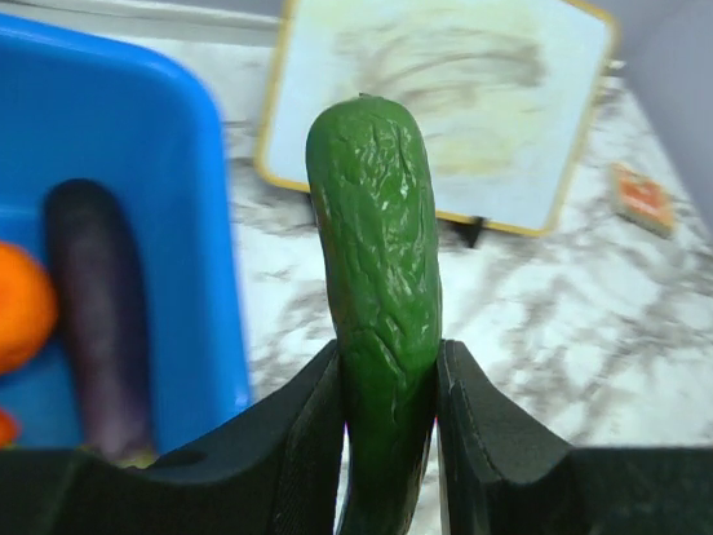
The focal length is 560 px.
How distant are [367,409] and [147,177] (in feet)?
0.857

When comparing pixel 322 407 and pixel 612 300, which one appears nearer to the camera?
pixel 322 407

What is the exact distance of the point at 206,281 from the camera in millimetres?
271

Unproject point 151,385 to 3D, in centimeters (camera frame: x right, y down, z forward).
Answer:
(-11.2, 6.6, 32.3)

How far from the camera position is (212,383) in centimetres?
25.5

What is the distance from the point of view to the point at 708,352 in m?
0.642

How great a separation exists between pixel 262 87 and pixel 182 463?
0.472 meters

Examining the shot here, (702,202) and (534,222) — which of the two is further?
(702,202)

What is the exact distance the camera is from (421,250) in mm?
124

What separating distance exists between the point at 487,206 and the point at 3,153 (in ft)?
1.188

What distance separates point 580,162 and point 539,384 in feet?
1.072

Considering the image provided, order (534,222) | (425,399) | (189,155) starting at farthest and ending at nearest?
(534,222) > (189,155) > (425,399)

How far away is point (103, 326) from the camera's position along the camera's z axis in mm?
318

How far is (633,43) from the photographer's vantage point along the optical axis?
0.835 m

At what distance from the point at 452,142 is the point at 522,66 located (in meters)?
0.090

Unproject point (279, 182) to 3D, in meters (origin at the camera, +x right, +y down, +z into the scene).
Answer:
(-0.057, -0.064, 0.436)

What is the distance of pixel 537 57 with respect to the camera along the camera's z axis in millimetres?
477

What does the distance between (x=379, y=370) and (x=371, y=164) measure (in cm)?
4.5

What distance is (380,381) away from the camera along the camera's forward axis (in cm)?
12.3

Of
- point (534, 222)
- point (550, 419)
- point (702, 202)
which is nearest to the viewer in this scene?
point (550, 419)

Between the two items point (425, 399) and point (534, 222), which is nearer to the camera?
point (425, 399)

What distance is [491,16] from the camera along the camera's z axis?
0.450m

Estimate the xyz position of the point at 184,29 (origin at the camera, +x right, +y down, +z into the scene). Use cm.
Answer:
(-14.3, -20.0, 49.3)
